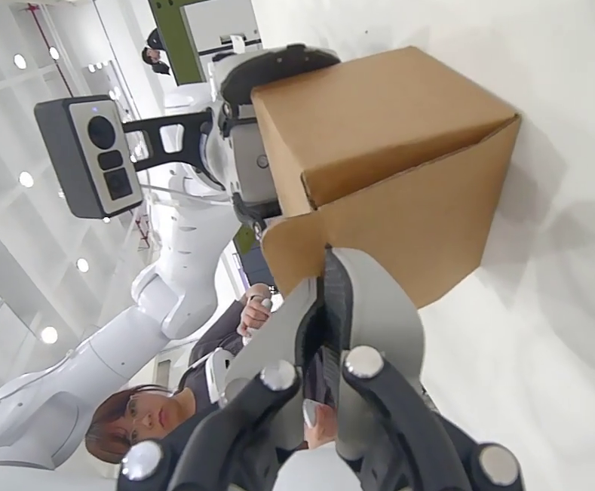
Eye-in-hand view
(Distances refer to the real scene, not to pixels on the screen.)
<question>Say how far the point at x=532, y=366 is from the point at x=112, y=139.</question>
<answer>26.2 cm</answer>
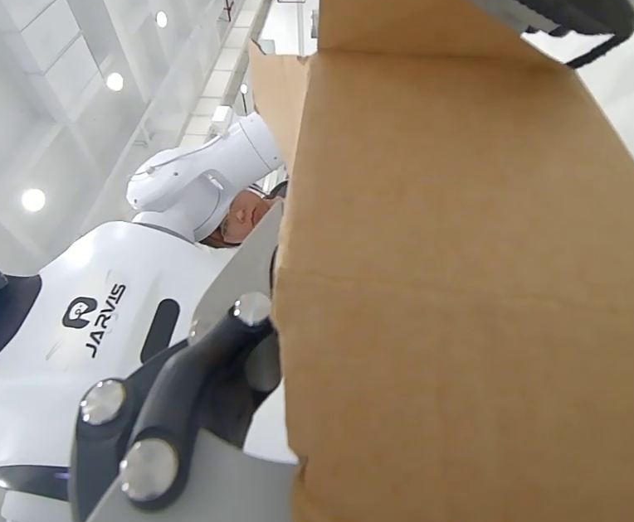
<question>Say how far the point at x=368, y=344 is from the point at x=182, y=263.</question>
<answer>42.1 cm</answer>
